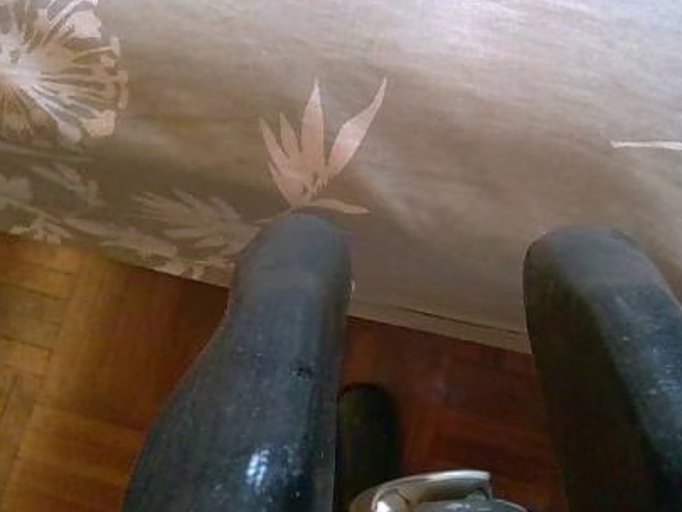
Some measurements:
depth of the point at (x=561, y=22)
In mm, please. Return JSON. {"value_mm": 253}
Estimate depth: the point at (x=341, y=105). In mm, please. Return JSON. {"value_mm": 262}
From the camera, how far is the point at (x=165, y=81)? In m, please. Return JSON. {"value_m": 0.268}
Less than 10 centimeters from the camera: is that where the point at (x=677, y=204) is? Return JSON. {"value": false}
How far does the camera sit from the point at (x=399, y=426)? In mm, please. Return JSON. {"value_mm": 661}
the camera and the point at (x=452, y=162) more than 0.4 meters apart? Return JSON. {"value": false}
